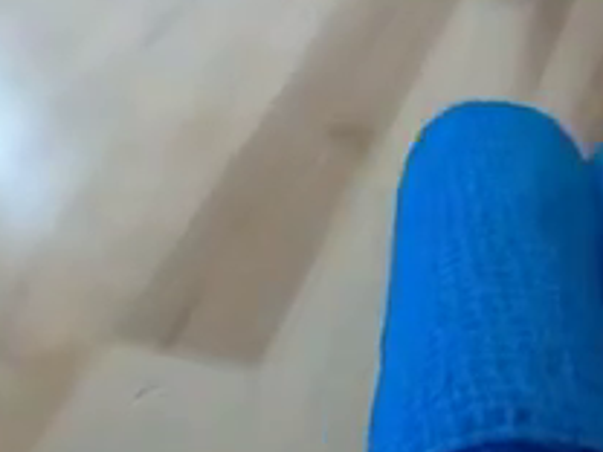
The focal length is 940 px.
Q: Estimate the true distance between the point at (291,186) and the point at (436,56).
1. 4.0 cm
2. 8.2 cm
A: 2. 8.2 cm
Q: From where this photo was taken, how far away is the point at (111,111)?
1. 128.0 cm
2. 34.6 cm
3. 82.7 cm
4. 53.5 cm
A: 2. 34.6 cm
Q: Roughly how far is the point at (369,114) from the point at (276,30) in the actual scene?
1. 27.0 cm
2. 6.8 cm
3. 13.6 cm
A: 2. 6.8 cm
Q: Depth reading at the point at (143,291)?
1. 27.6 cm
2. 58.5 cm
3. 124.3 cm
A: 1. 27.6 cm
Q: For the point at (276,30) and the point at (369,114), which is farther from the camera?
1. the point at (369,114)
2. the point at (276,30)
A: 2. the point at (276,30)
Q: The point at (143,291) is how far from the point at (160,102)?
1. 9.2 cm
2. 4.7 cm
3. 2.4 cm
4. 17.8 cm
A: 1. 9.2 cm
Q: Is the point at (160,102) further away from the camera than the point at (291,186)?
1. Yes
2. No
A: 1. Yes
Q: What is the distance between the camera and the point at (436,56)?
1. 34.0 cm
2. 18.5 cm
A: 1. 34.0 cm
